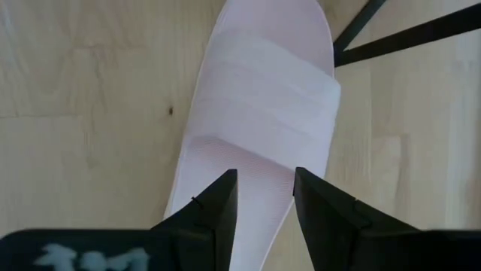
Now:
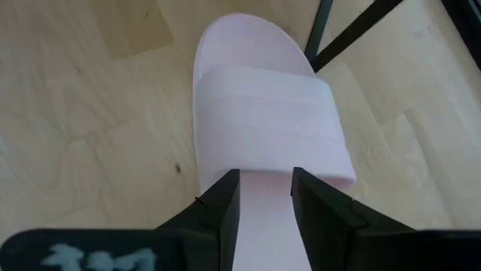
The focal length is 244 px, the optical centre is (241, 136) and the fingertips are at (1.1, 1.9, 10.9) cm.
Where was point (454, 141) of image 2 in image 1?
[430, 177]
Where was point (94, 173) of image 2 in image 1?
[91, 86]
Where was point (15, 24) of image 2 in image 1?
out of view
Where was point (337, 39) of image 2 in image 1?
[373, 44]
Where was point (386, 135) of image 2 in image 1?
[373, 149]
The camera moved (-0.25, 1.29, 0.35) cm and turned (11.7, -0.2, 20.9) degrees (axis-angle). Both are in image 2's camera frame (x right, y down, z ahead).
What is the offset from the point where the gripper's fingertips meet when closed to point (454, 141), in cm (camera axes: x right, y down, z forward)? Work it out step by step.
Match in image 1: (430, 177)
Lens distortion: small
With the camera's turn undone = (430, 177) rotated by (-11.7, 0.2, -20.9) degrees = (448, 155)
Disparity in y = 155 - 141 = 14 px
Pixels from centre = 155 - 136 = 19 px
Depth = (focal length * move down - pixels from centre * move ahead) / disparity = (244 * 1.29 - 19 * 0.35) / 14 = (314.76 - 6.65) / 14 = 308.11 / 14 = 22.0 cm
Right of the camera ~ 19.4 cm
Down from the camera ~ 0.5 cm
From the fingertips = (right, down, depth) - fingertips = (19.4, 0.5, 22.0) - (1.1, 1.9, 10.9) = (18.3, -1.4, 11.1) cm
Between the fingers? no
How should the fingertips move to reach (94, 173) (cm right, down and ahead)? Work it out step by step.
Match in image 1: (91, 86)
Lens distortion: small
With the camera's turn undone = (91, 86) rotated by (-11.7, 0.2, -20.9) degrees = (93, 192)
Disparity in y = 192 - 173 = 19 px
Pixels from centre = 192 - 136 = 56 px
Depth = (focal length * move down - pixels from centre * move ahead) / disparity = (244 * 1.29 - 56 * 0.35) / 19 = (314.76 - 19.6) / 19 = 295.16 / 19 = 15.5 cm
Right of the camera ~ -9.5 cm
Down from the camera ~ 2.3 cm
From the fingertips = (right, down, depth) - fingertips = (-9.5, 2.3, 15.5) - (1.1, 1.9, 10.9) = (-10.6, 0.4, 4.6) cm
Between the fingers? no
